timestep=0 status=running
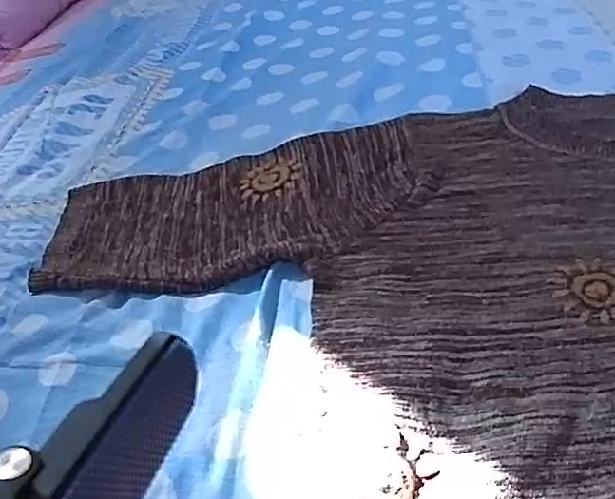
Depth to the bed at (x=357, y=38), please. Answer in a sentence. As far as I can tell, the bed at (x=357, y=38) is 66.7 cm from the camera.
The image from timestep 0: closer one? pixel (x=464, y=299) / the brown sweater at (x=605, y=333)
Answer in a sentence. Looking at pixel (x=464, y=299) and the brown sweater at (x=605, y=333), what sits nearer the lens is the brown sweater at (x=605, y=333).
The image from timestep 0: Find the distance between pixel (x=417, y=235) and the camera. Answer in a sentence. The depth of pixel (x=417, y=235) is 37.4 cm.
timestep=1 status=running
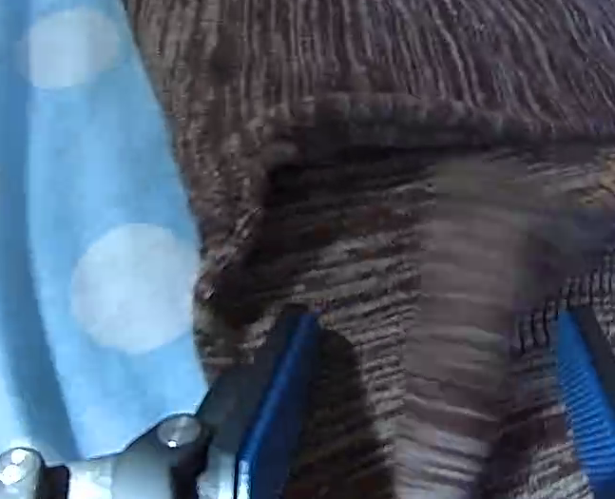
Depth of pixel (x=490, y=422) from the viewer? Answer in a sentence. The camera's distance to pixel (x=490, y=422) comes out to 12.8 cm.
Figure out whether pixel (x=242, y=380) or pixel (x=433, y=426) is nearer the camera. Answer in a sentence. Comparing pixel (x=433, y=426) and pixel (x=242, y=380), the smaller distance from the camera belongs to pixel (x=242, y=380).
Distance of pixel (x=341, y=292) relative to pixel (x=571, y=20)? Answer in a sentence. Pixel (x=571, y=20) and pixel (x=341, y=292) are 17.6 cm apart.
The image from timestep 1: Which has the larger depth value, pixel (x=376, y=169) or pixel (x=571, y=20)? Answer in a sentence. Of the pair pixel (x=376, y=169) and pixel (x=571, y=20), the one farther out is pixel (x=571, y=20).
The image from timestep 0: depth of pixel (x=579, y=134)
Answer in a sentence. Pixel (x=579, y=134) appears at a camera distance of 41.8 cm.
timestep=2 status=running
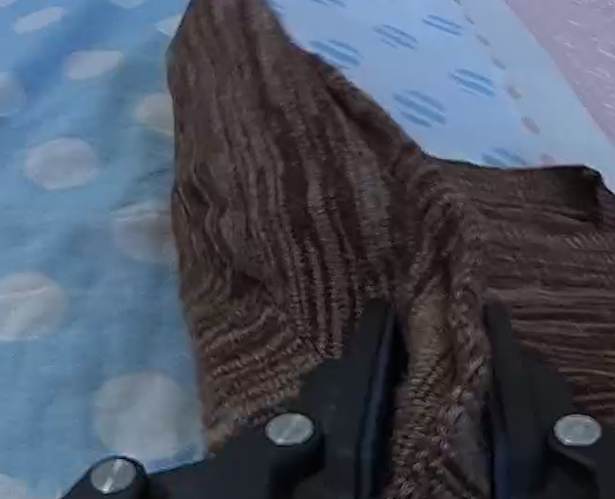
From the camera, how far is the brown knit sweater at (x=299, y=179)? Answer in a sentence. The brown knit sweater at (x=299, y=179) has a depth from the camera of 13.0 cm.
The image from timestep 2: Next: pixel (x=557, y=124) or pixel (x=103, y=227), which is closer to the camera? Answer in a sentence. In the comparison between pixel (x=557, y=124) and pixel (x=103, y=227), the closer to the camera is pixel (x=103, y=227).
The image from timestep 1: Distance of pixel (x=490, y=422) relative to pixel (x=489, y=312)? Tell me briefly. Straight-line distance, pixel (x=489, y=312) to pixel (x=490, y=422): 2.9 cm.
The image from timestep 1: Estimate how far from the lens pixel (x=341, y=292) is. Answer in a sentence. Pixel (x=341, y=292) lies at roughly 13.2 cm from the camera.
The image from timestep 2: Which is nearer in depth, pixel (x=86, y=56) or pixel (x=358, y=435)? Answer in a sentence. Of pixel (x=86, y=56) and pixel (x=358, y=435), nearest the camera position is pixel (x=358, y=435).
